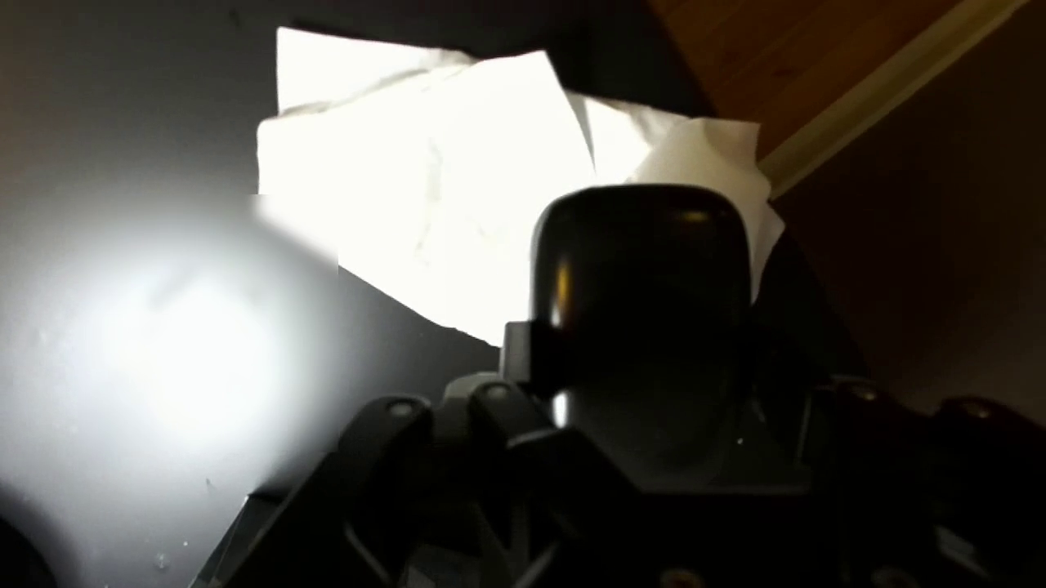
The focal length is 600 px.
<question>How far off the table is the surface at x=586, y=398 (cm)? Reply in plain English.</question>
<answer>It's 9.8 cm up.</answer>
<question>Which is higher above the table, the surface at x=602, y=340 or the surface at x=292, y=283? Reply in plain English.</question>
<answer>It's the surface at x=602, y=340.</answer>
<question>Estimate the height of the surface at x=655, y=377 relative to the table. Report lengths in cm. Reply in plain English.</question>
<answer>Its height is 9.9 cm.</answer>
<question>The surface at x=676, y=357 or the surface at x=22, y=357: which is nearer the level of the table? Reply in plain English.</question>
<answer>It's the surface at x=22, y=357.</answer>
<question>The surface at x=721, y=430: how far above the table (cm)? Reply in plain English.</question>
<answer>Its height is 10.4 cm.</answer>
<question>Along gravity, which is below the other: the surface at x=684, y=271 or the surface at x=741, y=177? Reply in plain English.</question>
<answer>The surface at x=741, y=177 is lower.</answer>
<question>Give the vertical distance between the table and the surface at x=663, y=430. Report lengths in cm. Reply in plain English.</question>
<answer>Its height is 10.2 cm.</answer>
